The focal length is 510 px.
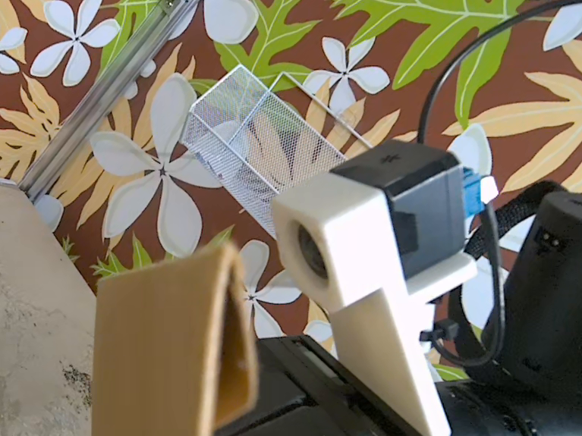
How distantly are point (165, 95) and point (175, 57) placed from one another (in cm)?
5.4

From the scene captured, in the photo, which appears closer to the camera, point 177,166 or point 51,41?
point 51,41

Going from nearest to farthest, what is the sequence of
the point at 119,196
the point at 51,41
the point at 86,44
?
1. the point at 51,41
2. the point at 86,44
3. the point at 119,196

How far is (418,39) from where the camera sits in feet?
2.33

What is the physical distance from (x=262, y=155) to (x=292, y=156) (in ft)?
0.14

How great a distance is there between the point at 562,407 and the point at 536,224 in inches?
2.77

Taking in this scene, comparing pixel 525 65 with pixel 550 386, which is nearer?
pixel 550 386

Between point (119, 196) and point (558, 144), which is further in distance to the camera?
point (119, 196)

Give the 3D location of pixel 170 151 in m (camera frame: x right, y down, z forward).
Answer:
(-0.185, -0.094, 0.771)

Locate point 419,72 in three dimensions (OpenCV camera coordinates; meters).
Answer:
(0.142, -0.158, 0.705)

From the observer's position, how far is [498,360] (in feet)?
0.78

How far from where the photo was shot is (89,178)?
79.8 cm

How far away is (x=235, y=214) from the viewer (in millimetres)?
738

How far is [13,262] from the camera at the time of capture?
57.6 centimetres

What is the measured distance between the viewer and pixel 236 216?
73.8 centimetres

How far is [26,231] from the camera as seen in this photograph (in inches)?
25.85

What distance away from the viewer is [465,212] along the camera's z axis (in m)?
0.18

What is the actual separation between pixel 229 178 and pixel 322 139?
153 mm

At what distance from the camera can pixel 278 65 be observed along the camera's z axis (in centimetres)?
74.7

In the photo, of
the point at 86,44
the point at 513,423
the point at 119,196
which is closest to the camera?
the point at 513,423

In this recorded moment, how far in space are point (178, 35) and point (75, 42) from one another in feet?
0.53

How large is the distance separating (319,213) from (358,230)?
0.01 metres

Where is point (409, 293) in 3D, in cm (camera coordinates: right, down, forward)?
(3.4, 2.3, 17.0)
